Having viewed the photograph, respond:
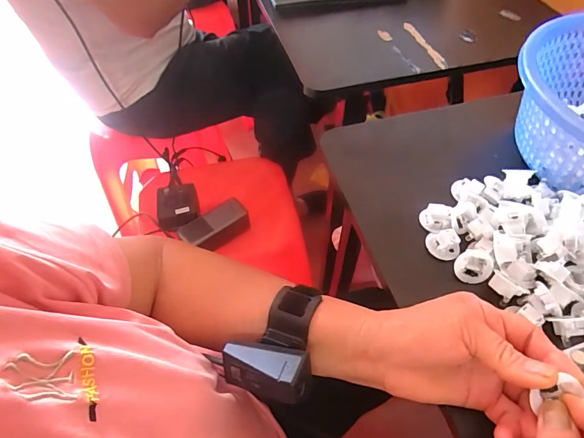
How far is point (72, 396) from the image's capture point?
18.4cm

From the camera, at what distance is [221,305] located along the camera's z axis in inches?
12.73

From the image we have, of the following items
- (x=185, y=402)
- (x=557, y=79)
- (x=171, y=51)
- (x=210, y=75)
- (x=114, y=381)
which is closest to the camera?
(x=114, y=381)

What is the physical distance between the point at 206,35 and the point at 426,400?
0.901 m

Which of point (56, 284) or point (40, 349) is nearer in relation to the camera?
point (40, 349)

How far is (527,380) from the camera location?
235 mm

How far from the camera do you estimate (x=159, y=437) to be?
0.202 m

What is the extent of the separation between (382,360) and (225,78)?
2.684ft

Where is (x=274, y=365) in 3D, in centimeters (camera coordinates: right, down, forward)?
(-1.2, 10.5, 26.9)

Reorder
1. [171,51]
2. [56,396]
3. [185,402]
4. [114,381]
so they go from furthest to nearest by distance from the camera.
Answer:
[171,51]
[185,402]
[114,381]
[56,396]

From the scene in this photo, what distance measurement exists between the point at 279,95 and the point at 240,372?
81.1 centimetres

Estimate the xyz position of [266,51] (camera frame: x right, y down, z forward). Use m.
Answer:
(-0.060, -0.389, 0.870)

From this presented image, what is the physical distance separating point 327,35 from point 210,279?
0.582 metres

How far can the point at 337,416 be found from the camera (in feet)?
1.624

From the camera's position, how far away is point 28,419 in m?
0.163

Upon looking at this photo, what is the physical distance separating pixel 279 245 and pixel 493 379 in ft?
1.533

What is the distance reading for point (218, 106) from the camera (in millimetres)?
924

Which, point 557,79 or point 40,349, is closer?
point 40,349

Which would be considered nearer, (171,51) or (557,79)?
(557,79)

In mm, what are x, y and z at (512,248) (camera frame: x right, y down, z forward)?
(199, 27, 338)

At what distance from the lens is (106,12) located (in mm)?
634

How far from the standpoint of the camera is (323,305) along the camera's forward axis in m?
0.306

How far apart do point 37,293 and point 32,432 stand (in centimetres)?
8.0
